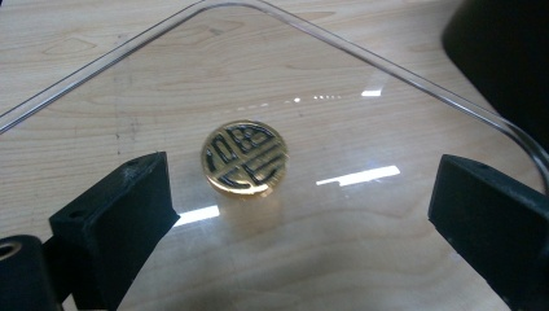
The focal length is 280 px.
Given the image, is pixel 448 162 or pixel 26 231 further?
pixel 26 231

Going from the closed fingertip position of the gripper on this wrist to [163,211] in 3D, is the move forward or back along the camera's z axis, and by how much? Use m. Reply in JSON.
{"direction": "back", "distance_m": 0.029}

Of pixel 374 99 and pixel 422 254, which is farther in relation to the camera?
pixel 374 99

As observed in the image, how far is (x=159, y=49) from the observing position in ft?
0.605

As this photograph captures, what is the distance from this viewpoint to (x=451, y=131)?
160 millimetres

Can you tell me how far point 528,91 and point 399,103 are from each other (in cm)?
6.5

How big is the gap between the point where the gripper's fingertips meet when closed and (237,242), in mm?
41

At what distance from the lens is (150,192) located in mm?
77

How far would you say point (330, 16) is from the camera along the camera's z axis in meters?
0.214

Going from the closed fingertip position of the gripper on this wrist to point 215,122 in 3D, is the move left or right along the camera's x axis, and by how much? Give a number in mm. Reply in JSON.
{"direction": "left", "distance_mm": 42}

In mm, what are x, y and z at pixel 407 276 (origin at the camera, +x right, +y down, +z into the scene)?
(56, 51, 118)

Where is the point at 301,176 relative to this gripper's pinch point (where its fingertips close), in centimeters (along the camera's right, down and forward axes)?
(0.4, 0.3, 2.7)

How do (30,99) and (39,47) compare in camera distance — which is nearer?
(30,99)

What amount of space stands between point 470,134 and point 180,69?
17.7 cm

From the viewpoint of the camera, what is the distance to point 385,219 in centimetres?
13.1

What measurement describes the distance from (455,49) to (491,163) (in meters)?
0.087

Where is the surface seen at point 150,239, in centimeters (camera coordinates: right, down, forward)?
(-3.5, 2.3, 7.9)

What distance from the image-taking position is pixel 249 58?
18.4 centimetres

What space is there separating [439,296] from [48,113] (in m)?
0.212

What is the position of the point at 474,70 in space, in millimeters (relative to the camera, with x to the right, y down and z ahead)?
(128, -55, 179)

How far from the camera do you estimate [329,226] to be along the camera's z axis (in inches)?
5.03

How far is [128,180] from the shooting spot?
0.229 ft

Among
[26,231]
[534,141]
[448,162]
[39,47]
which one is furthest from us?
[39,47]

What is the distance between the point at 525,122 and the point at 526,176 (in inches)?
1.30

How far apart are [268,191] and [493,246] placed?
2.59 inches

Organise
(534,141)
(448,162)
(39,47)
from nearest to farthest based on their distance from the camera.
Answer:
1. (448,162)
2. (534,141)
3. (39,47)

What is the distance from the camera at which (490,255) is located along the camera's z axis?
2.60 inches
